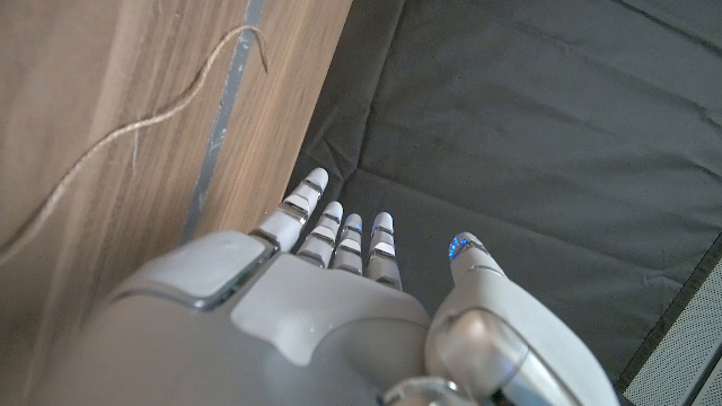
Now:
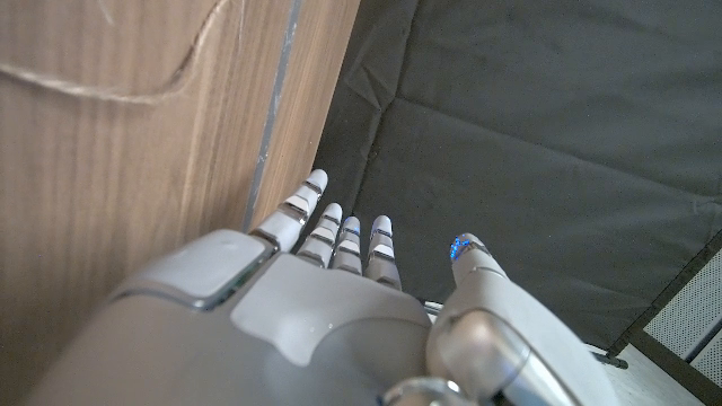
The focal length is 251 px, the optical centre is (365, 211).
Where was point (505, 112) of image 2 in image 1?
[462, 186]
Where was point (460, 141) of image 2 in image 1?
[420, 211]
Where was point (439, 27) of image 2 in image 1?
[396, 110]
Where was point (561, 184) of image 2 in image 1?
[520, 255]
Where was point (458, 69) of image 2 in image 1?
[415, 147]
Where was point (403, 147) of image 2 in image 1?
[364, 215]
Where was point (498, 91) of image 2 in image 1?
[453, 168]
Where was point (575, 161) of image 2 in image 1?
[531, 234]
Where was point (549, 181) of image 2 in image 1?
[509, 252]
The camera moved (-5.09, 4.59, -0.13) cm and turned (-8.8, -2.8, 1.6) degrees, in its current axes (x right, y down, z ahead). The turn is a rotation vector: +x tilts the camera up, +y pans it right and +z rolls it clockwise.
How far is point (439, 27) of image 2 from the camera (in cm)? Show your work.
Match in image 1: (396, 110)
Lens distortion: small, but non-square pixels can throw off triangulation
Estimated depth ≈ 41.1 cm
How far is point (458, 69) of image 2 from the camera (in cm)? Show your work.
Match in image 1: (415, 147)
Lens distortion: small, but non-square pixels can throw off triangulation
Estimated depth ≈ 43.3 cm
